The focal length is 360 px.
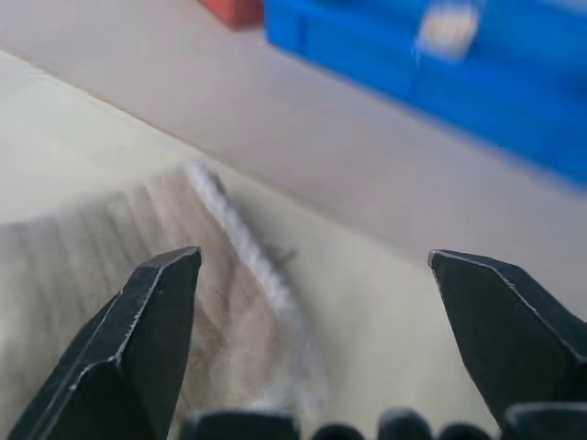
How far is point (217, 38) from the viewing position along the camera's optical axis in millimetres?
374

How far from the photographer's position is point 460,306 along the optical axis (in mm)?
86

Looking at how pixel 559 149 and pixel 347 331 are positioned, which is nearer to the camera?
pixel 347 331

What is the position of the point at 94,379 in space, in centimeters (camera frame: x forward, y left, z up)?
(5.5, 3.0, -2.4)

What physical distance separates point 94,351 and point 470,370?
3.06 inches

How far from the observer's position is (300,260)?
20.9 centimetres

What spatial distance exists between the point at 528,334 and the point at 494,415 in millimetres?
21

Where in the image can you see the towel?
(108, 252)

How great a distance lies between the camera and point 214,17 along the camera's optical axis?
0.401 meters

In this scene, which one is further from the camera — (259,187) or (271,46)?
(271,46)

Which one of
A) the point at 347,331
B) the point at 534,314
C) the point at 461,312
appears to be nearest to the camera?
the point at 534,314

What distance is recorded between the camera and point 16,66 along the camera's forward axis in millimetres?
300

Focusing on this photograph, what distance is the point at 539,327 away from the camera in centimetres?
6.2

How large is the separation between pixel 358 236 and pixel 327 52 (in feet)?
0.658

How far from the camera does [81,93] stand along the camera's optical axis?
28.8 centimetres

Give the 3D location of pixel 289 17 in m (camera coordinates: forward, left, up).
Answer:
(0.340, 0.000, 0.191)

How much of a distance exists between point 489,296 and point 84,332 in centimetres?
7.8

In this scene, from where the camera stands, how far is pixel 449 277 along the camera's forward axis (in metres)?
0.092
